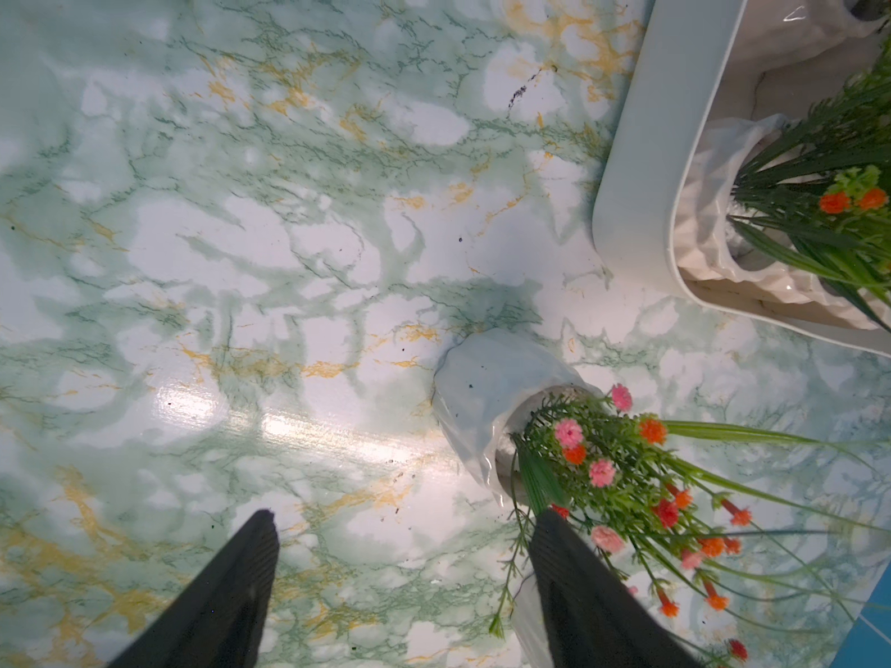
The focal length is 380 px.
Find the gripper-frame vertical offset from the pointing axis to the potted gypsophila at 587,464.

down 3.0cm

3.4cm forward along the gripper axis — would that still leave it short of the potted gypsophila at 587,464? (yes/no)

yes

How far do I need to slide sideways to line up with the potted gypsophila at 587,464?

right 7.6cm

